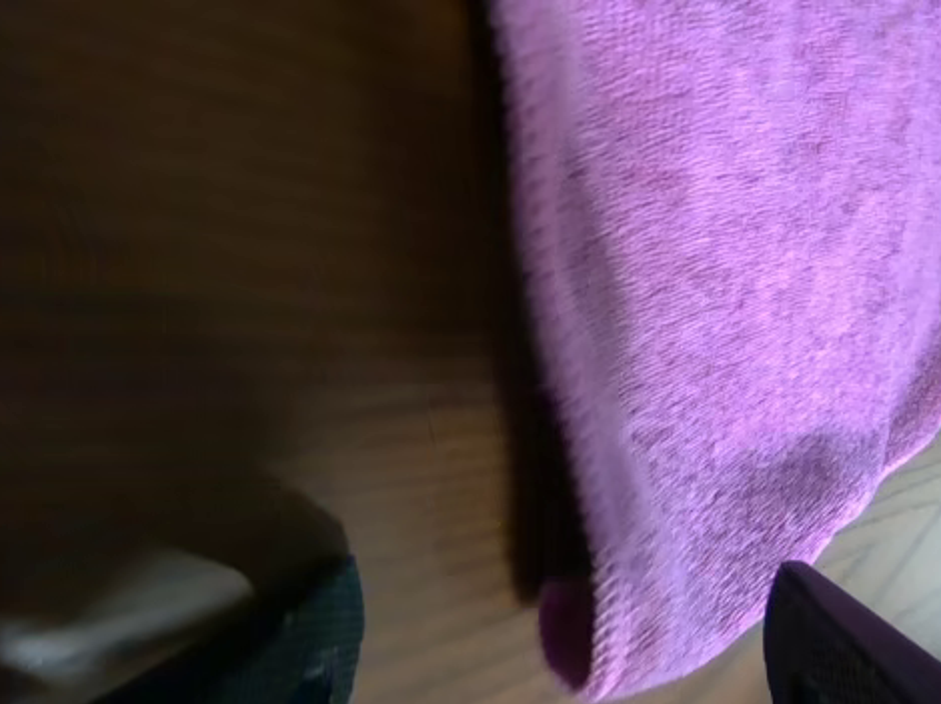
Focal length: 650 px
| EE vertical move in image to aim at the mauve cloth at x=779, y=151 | Up. |
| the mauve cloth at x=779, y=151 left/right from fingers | 5.0 cm to the right. |
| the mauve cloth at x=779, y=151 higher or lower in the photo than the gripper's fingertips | Higher. |
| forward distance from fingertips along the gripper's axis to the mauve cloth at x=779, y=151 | 8.0 cm. |
